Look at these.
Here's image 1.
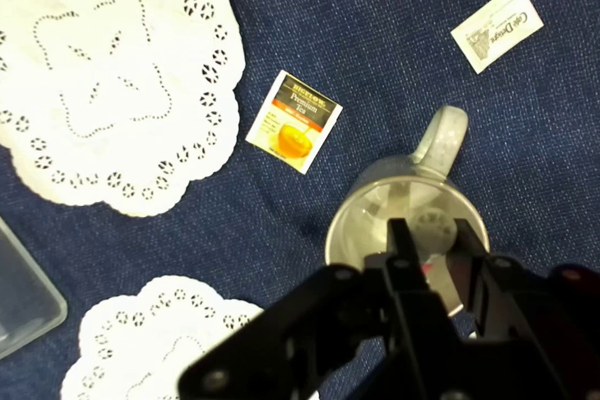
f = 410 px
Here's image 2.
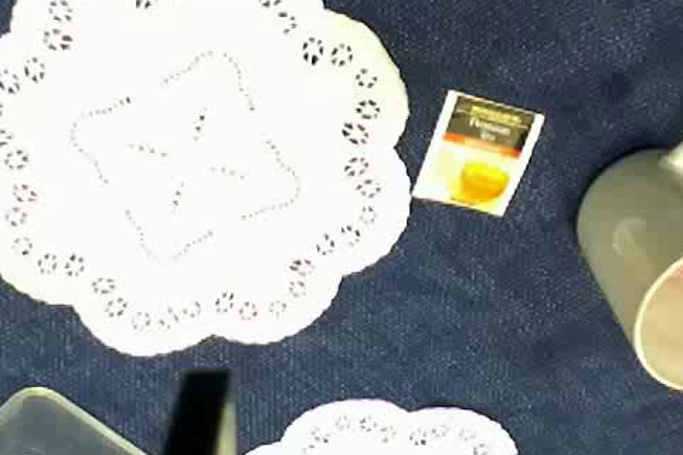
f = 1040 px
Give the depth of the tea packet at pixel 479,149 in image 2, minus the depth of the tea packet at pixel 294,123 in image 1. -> 0.253 m
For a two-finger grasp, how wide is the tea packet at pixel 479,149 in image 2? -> 0.057 m
